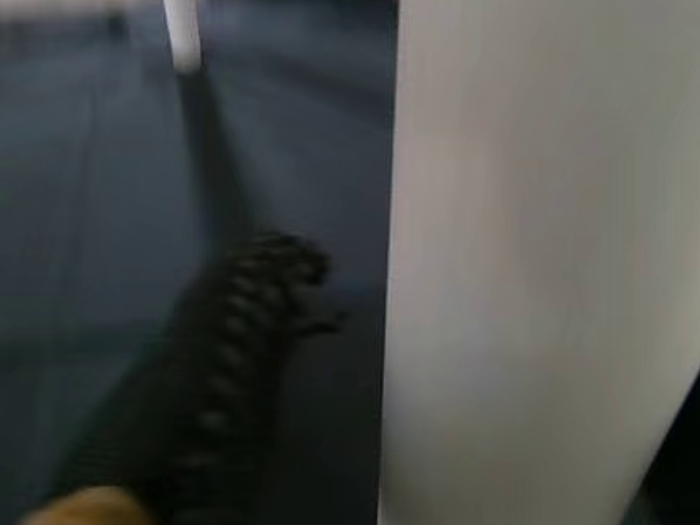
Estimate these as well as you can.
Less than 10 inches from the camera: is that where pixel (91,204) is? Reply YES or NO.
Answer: NO
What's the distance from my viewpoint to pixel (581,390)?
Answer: 2.3 inches
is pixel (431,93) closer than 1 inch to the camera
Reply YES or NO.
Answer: NO
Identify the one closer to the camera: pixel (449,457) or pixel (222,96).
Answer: Pixel (449,457)
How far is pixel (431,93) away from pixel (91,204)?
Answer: 15.1 inches
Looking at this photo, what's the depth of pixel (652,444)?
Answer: 2.6 inches
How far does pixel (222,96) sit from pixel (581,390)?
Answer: 19.9 inches
